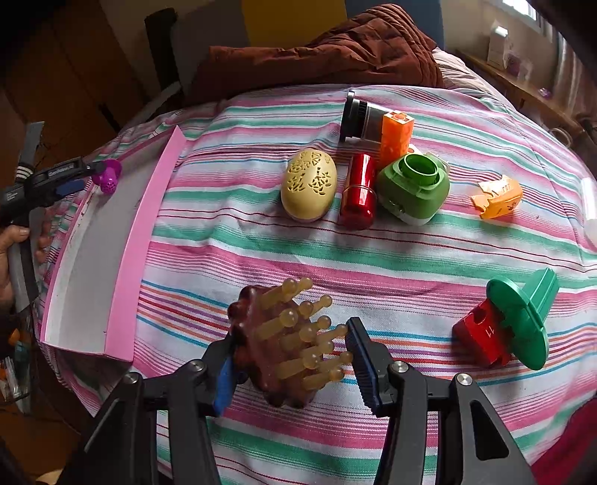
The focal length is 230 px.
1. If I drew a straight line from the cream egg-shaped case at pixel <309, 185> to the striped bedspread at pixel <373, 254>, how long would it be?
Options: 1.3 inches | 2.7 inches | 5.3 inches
2.7 inches
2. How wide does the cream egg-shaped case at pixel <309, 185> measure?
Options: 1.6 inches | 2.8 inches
1.6 inches
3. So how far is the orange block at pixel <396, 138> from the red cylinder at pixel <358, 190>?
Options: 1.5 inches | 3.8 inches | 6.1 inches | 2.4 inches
2.4 inches
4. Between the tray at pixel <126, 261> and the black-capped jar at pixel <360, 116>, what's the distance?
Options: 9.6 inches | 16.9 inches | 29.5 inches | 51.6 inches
9.6 inches
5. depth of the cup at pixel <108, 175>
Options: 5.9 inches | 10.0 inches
10.0 inches
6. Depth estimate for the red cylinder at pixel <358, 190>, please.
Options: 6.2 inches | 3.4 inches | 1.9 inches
6.2 inches
